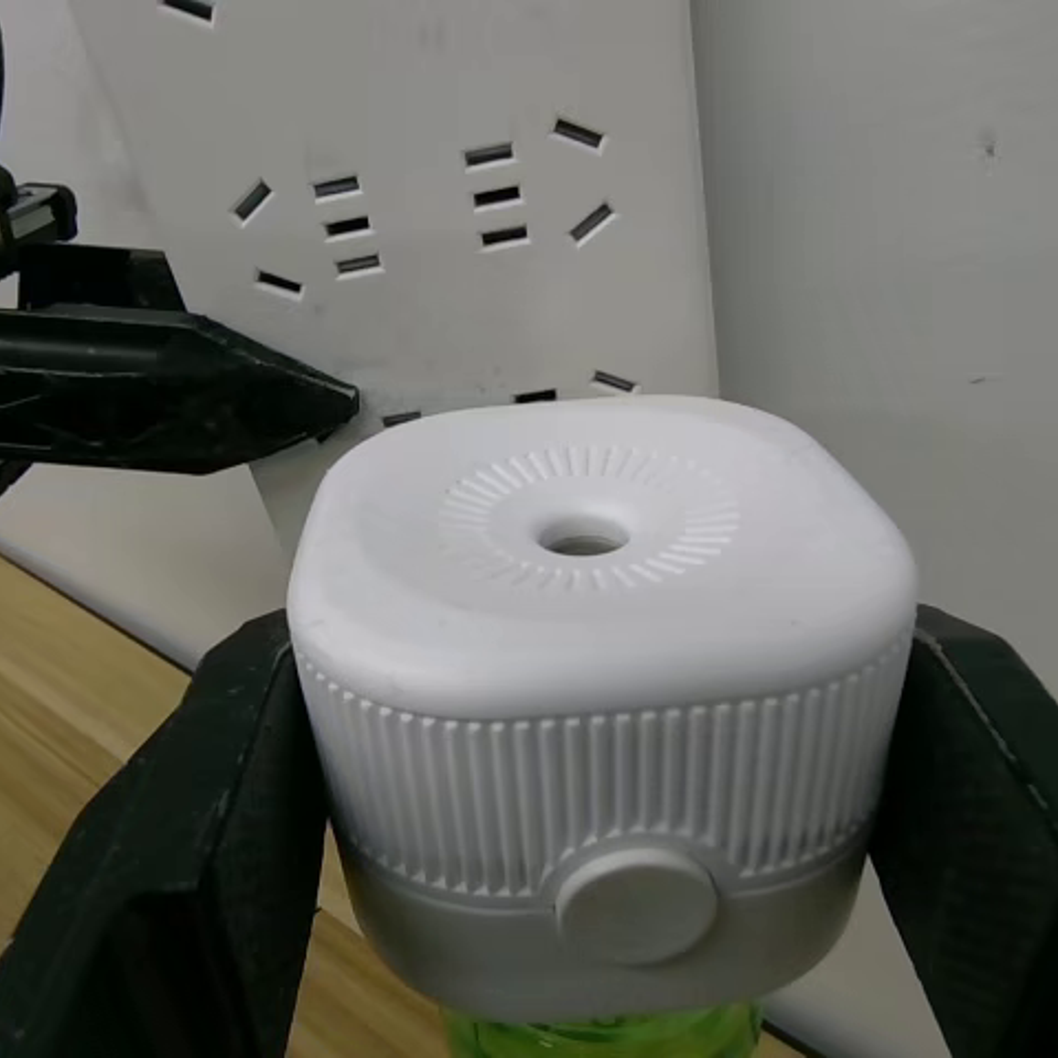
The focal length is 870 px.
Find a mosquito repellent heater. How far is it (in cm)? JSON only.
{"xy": [598, 704], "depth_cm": 6.3}
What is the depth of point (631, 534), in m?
0.083
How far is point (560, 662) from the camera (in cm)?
6.4
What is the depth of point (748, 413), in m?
0.106
